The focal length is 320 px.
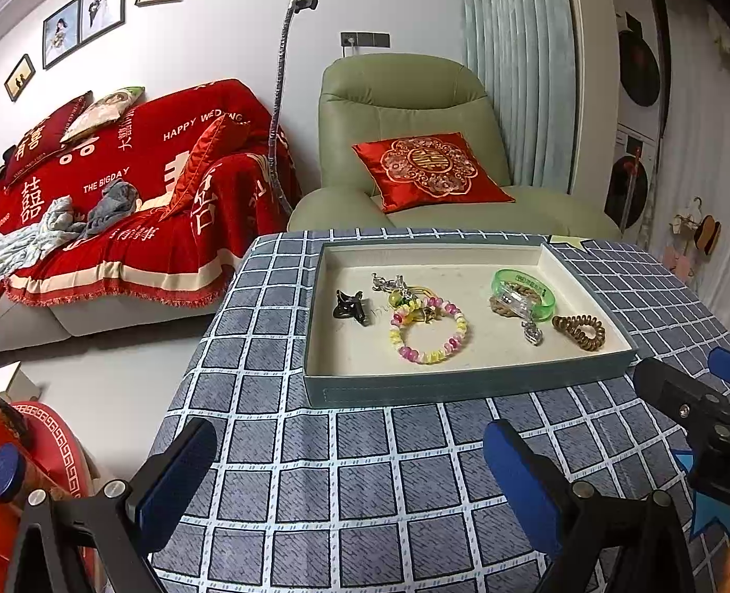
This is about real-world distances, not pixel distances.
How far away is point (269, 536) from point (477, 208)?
88.1cm

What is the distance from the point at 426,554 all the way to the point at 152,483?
5.83 inches

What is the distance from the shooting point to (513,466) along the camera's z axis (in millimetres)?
81

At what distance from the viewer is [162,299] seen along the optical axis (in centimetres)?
86.9

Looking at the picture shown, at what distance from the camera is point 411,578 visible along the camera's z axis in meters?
0.119

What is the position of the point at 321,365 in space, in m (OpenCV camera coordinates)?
(-0.035, 0.055, 0.252)

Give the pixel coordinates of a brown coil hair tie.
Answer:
(578, 331)

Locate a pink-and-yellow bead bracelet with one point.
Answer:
(428, 331)

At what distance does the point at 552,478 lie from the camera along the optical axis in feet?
0.218

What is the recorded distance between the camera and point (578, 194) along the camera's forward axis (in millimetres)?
1106

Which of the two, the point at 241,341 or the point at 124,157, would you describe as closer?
the point at 241,341

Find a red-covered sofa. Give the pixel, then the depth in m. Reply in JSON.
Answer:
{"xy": [109, 174], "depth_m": 1.115}

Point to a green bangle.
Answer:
(524, 293)

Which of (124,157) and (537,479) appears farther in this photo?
(124,157)

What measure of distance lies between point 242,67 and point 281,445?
5.838 feet

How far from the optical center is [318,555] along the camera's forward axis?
0.132m

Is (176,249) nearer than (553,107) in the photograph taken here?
Yes

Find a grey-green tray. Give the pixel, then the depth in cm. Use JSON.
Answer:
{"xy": [451, 384], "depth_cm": 20.9}

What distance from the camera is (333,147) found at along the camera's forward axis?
1128 mm

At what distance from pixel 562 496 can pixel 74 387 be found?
1515 millimetres

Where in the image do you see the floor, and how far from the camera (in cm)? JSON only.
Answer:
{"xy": [101, 384], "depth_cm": 90.9}

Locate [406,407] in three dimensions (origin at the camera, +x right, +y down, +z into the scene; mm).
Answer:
(31, 79, 221)

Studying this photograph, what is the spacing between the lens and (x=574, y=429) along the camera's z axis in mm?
190
